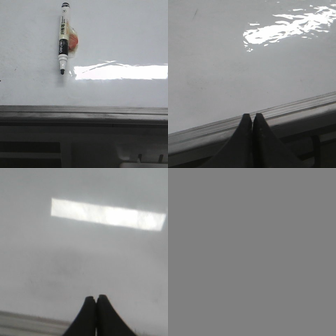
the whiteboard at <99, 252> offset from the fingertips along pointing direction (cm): 8.0
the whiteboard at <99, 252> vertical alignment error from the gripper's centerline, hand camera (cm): 0.8 up
